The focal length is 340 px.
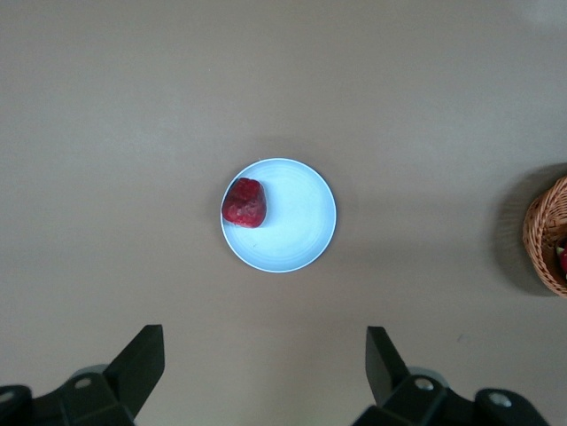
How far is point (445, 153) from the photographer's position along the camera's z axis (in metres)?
0.612

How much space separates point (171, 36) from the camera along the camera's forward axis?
1.862ft

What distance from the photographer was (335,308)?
65.0 centimetres

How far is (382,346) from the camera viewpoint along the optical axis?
0.426 ft

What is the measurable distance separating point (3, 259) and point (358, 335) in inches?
26.29

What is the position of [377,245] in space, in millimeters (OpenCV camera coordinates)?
(169, 53, 634)

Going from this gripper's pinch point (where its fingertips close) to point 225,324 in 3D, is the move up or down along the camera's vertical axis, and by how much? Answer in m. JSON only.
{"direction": "down", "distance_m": 0.141}

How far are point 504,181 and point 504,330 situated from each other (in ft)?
0.960

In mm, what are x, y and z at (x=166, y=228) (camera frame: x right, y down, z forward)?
(-216, 21, 616)

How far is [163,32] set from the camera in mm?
566

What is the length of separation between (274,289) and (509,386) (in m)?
0.519

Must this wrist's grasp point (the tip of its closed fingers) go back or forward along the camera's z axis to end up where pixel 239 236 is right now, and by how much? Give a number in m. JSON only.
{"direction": "forward", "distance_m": 0.445}

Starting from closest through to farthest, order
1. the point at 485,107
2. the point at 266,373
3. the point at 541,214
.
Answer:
the point at 541,214, the point at 485,107, the point at 266,373

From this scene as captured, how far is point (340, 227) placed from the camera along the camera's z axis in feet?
2.056

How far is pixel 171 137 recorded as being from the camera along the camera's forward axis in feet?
1.943

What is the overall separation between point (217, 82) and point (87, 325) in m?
0.504

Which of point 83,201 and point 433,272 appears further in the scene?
point 433,272

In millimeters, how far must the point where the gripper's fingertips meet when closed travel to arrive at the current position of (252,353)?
536

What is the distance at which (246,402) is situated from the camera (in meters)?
0.673

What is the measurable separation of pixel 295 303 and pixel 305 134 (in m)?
0.311

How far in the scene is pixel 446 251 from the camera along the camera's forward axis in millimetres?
640

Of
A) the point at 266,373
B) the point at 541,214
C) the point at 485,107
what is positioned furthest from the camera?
the point at 266,373

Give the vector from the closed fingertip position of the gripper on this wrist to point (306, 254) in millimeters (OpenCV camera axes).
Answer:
(47, 5, 451)

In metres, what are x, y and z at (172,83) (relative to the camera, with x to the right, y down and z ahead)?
(-0.193, -0.225, 0.579)

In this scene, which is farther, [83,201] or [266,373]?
[266,373]

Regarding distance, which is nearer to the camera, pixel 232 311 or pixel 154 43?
pixel 154 43

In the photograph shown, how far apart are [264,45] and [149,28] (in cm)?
19.2
